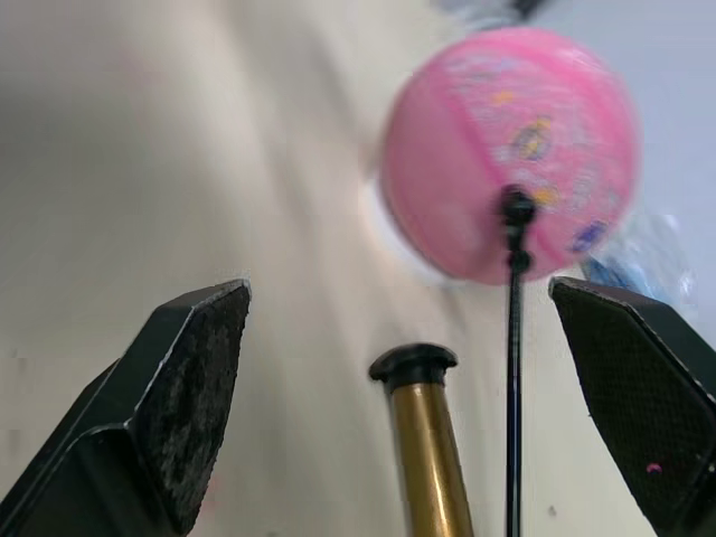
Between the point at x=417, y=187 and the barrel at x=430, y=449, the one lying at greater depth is the point at x=417, y=187.
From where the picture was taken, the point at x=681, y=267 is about 0.67 metres away.
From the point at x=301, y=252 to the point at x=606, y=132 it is 0.18 metres.
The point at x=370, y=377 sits 0.25 metres from the camera.
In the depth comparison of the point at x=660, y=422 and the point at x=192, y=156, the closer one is the point at x=660, y=422.
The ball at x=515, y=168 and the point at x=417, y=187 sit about 0.06 metres from each other.
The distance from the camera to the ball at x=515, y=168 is 0.24 metres.
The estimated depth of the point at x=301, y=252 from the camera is 0.27 metres.
